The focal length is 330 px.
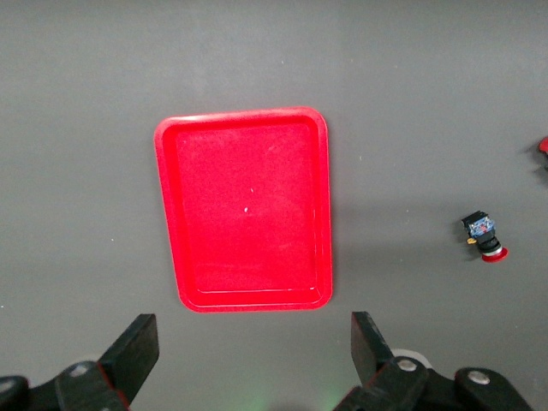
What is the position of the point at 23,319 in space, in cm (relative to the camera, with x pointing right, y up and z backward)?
(-49.1, -21.4, -63.8)

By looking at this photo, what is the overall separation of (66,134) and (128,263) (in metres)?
0.24

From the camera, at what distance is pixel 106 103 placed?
52.4 cm

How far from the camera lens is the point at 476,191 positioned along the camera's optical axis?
52.6 centimetres

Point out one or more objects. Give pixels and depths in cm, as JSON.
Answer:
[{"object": "gray table", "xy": [427, 102], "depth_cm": 49.6}, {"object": "empty red tray", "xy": [244, 209], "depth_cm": 55.6}]

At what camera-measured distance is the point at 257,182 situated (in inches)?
21.36

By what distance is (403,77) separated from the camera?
49.0 cm

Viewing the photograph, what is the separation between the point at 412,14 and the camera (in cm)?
46.8

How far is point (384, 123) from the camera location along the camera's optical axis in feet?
1.67

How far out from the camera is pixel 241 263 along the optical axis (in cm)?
58.2

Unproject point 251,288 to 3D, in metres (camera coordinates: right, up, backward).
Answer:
(-0.045, -0.143, -0.594)

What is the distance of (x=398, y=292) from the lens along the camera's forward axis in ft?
1.90

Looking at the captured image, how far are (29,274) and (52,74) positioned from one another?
1.192ft

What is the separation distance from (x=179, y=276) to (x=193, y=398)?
27.8 cm

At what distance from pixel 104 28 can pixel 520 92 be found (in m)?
0.63

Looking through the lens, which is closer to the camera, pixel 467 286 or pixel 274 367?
pixel 467 286

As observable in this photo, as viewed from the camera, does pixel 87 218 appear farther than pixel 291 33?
Yes

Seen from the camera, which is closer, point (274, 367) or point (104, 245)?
point (104, 245)
